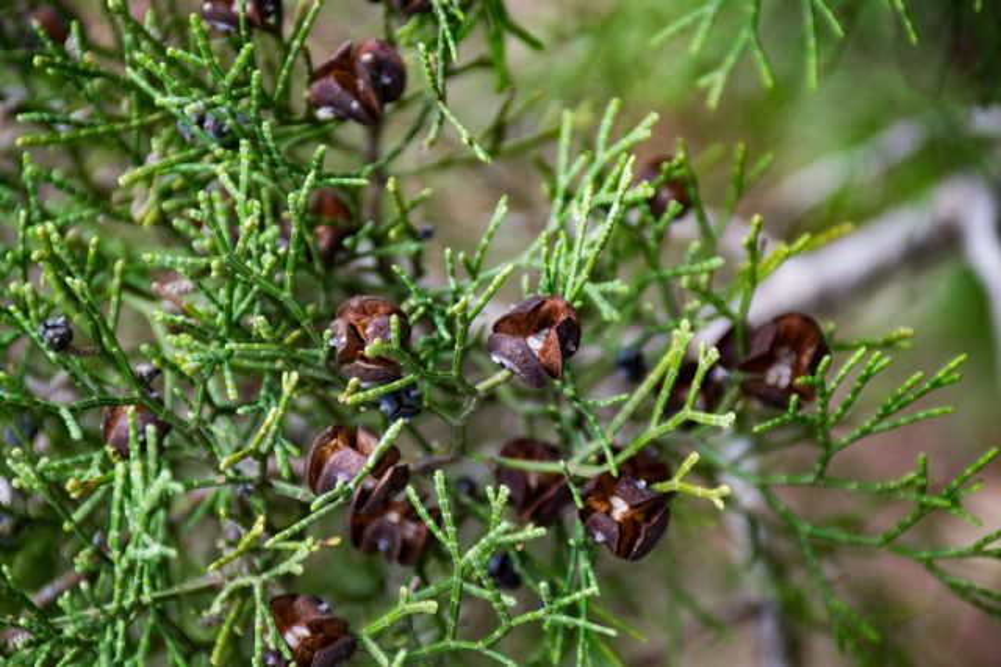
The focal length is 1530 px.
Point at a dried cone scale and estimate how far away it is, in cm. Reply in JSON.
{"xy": [627, 508], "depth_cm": 20.1}
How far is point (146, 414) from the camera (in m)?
0.206
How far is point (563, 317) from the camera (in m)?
0.192
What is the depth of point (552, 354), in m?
0.192
